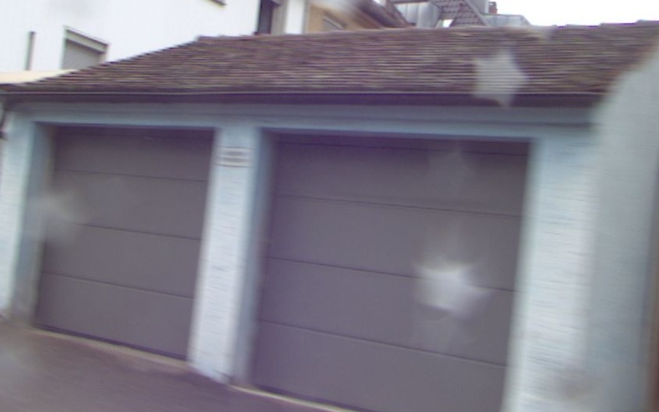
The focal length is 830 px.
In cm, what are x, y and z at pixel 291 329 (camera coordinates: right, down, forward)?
(-33, 101, 700)

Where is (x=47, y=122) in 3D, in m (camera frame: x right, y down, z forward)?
(-2.87, -0.81, 8.28)

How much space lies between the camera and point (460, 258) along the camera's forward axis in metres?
6.37

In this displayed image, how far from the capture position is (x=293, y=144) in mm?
7212

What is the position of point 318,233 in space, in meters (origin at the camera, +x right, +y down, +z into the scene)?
(-0.10, 0.22, 6.97)

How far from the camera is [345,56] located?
27.9 ft

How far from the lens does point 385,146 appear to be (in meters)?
6.72

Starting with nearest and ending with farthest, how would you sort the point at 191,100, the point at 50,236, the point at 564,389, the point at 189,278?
the point at 564,389 < the point at 191,100 < the point at 189,278 < the point at 50,236

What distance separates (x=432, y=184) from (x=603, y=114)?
1.41 m

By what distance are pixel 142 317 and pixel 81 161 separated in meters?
1.76

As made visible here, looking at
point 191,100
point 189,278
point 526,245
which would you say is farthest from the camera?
point 189,278

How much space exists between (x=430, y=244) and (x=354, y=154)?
1.00 meters

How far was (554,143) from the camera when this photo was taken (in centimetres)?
582

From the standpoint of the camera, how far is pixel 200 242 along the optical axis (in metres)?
7.56

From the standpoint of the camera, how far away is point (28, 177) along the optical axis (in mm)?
8401

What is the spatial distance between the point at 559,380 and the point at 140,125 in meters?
4.33

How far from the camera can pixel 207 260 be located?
7.15 m

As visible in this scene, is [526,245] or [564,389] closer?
[564,389]

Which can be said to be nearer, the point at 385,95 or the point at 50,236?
the point at 385,95

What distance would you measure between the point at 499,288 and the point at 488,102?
1.36 metres

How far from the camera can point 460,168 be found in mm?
6448

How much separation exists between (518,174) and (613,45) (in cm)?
224

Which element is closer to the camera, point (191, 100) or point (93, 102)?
point (191, 100)
